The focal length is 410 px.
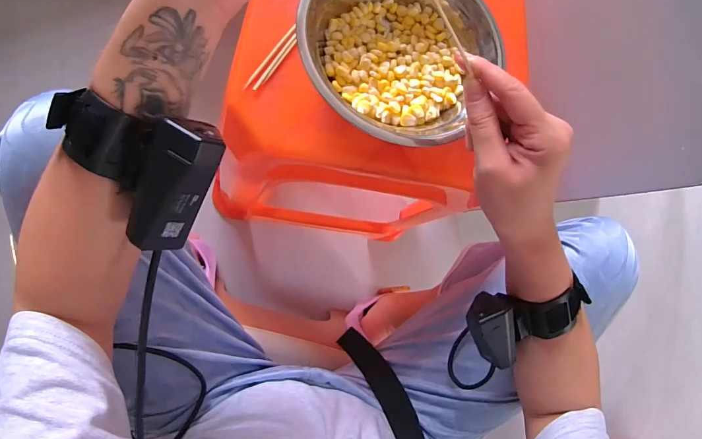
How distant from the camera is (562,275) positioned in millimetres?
276

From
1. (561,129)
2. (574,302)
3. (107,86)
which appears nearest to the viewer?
(107,86)

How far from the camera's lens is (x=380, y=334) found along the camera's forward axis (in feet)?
2.05

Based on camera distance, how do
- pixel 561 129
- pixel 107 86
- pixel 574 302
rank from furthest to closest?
pixel 574 302
pixel 561 129
pixel 107 86

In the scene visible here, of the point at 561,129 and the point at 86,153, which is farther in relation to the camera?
the point at 561,129

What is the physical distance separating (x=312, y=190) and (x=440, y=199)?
0.41 metres

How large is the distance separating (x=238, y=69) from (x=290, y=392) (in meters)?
0.31

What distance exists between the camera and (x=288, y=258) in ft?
2.59

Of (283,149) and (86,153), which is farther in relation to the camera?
(283,149)

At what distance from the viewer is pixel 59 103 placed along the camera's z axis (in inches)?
6.54

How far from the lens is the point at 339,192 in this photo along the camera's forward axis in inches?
31.48

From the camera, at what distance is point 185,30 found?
0.17 metres

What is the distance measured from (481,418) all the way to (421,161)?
0.28m

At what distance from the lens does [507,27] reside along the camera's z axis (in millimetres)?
373

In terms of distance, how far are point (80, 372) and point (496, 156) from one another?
0.892ft

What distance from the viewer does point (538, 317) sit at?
290mm

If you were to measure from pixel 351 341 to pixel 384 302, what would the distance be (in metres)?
0.17

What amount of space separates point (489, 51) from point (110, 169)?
302 millimetres

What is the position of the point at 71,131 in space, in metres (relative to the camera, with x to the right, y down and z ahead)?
(-0.145, -0.043, 0.171)

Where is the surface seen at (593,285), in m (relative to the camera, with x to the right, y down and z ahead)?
(0.242, 0.070, 0.349)

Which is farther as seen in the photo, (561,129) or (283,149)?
(283,149)

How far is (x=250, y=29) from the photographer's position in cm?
32.0

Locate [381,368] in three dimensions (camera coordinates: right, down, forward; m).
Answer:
(0.036, 0.171, 0.445)
